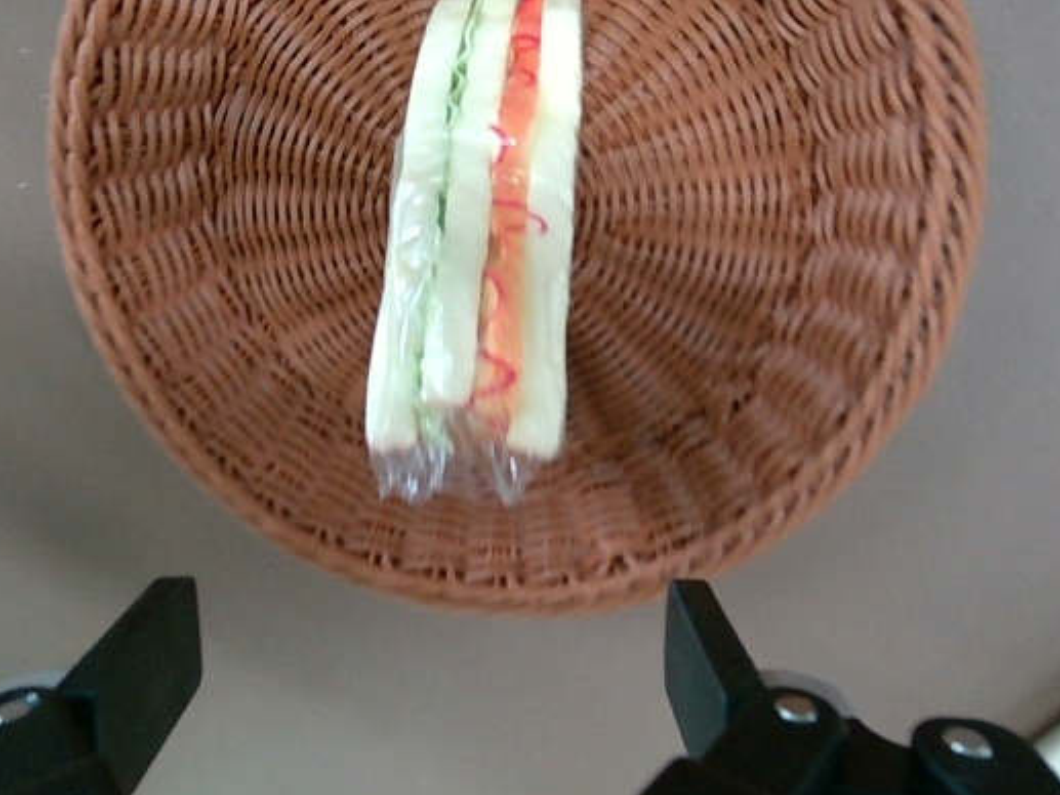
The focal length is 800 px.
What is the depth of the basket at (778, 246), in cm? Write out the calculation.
True size ≈ 29.2 cm
Edges: (58, 224), (979, 224)
Size in pixels = 979 - 58 = 921 px
Depth = focal length × true size / size in pixels = 800 × 29.2 / 921 = 25.4 cm
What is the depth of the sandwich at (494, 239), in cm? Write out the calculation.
True size ≈ 4.8 cm
Edges: (388, 234), (570, 243)
Size in pixels = √((570 - 388)² + (243 - 234)²) = 182 px
Depth = focal length × true size / size in pixels = 800 × 4.8 / 182 = 21.1 cm
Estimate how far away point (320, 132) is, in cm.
28.4
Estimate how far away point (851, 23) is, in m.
0.233
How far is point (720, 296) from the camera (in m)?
0.288
